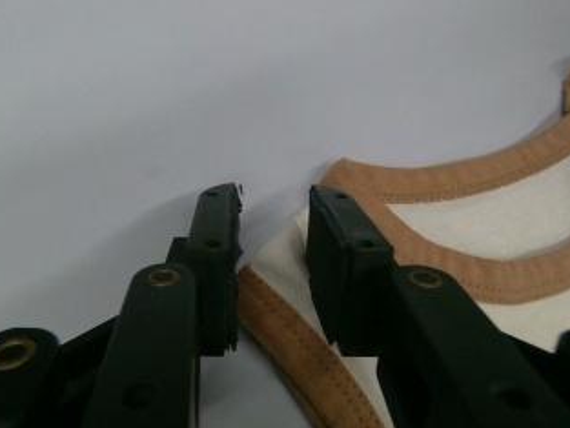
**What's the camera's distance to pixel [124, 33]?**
It's roughly 12.5 centimetres from the lens.

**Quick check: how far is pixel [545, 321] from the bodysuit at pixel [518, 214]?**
Roughly 3.5 centimetres in a straight line.

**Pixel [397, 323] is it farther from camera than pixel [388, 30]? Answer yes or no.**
No.

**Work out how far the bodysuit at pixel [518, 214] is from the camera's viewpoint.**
The bodysuit at pixel [518, 214] sits about 13.5 centimetres away.

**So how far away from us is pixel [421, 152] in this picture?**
Pixel [421, 152] sits about 13.5 centimetres away.

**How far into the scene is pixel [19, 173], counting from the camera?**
It's 10.2 centimetres away.

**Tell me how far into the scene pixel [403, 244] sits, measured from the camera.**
11.0 centimetres or so.

